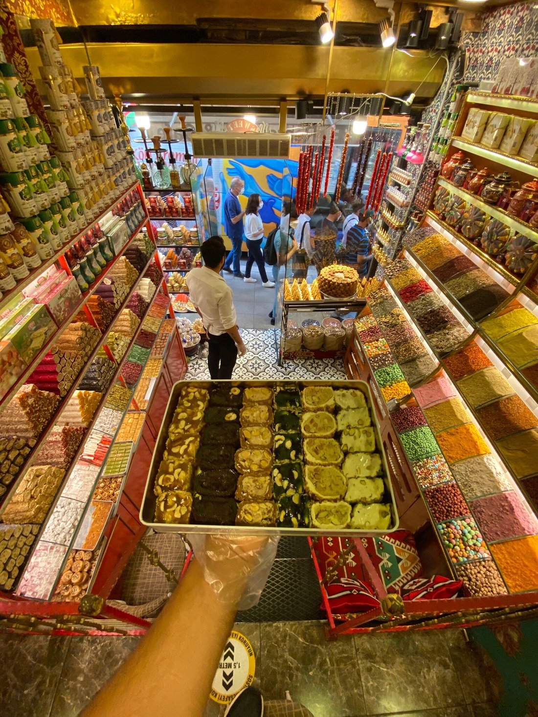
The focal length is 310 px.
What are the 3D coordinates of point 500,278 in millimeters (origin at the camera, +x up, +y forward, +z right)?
(661, 2568, 1908)

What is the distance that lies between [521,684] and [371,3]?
6098mm

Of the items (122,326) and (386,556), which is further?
(122,326)

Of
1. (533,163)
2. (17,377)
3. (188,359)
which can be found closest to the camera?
(17,377)

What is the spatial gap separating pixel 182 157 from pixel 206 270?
397 cm

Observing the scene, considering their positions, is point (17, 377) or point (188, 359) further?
point (188, 359)

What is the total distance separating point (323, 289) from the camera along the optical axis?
4375 mm

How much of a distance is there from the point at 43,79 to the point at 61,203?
845 millimetres

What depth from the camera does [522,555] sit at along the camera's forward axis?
6.95 feet

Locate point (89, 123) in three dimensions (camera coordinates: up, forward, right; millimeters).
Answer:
(1962, 2605, -1502)

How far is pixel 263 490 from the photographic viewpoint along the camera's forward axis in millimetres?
1674

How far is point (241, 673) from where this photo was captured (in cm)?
225

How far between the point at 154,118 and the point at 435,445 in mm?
6485

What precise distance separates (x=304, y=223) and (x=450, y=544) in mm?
4515

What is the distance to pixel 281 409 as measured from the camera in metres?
1.98

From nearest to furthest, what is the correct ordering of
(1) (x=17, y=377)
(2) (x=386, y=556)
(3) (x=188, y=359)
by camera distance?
(1) (x=17, y=377)
(2) (x=386, y=556)
(3) (x=188, y=359)

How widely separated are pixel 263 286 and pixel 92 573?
5501 millimetres

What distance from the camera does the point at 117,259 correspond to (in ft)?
10.2

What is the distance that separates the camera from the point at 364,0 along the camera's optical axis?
3.29 m

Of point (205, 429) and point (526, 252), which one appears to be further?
point (526, 252)

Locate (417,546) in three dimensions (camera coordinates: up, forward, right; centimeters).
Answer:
(-171, 283, 135)

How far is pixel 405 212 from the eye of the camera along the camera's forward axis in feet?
14.2

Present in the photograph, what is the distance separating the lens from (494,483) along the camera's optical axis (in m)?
2.39
